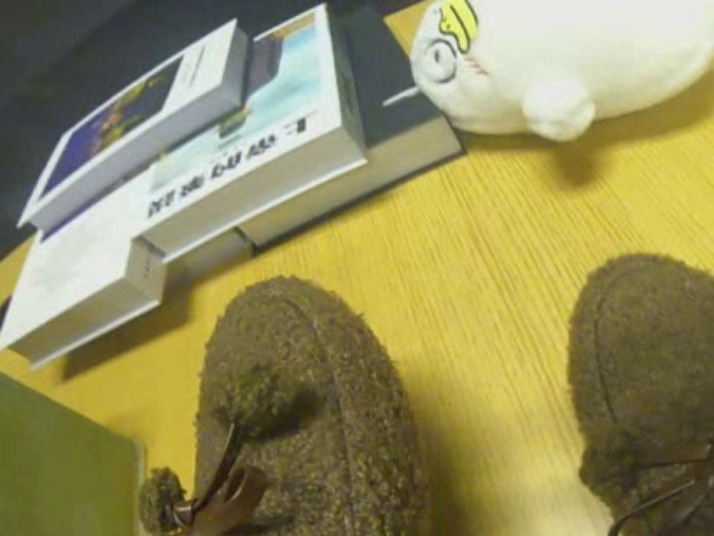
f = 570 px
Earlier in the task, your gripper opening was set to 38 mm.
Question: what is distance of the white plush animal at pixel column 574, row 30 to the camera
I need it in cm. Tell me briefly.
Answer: Looks like 26.6 cm.

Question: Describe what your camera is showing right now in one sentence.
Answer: Two fuzzy brown slippers with bows sit on a yellowish wooden surface near a pile of books, a white plush toy and part of a green object.

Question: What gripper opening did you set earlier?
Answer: 38 mm

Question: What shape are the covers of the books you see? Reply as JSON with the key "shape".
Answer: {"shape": "rectangular"}

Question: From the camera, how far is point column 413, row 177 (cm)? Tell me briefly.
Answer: 36.6 cm.

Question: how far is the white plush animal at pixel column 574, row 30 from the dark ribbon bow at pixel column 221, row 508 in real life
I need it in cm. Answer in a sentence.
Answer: It comes to 29.4 cm.

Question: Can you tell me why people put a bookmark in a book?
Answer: They use it to find the page where they stopped reading.

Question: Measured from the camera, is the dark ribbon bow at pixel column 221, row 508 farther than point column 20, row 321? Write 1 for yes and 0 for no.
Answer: 0

